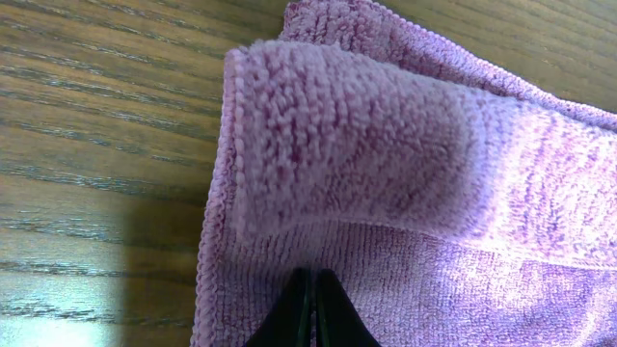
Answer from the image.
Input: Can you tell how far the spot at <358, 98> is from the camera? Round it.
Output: 8 cm
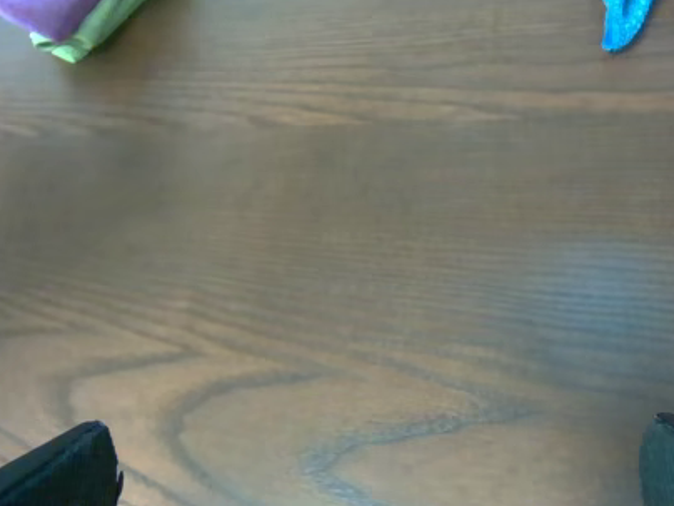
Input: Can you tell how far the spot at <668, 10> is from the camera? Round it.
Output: 33 cm
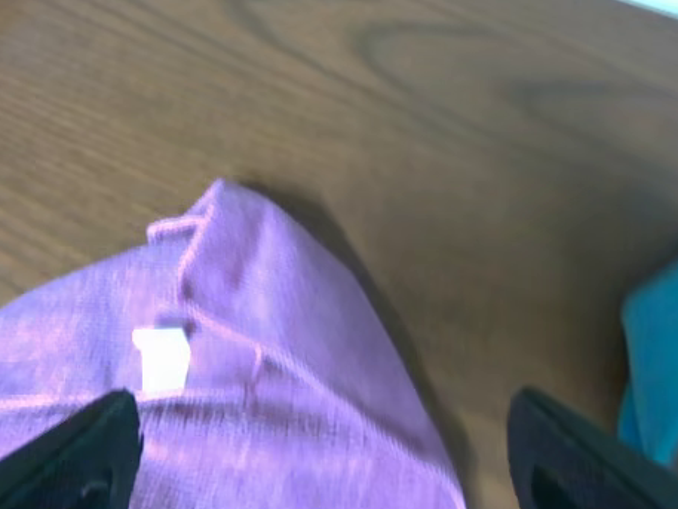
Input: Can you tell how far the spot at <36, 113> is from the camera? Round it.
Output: 28 cm
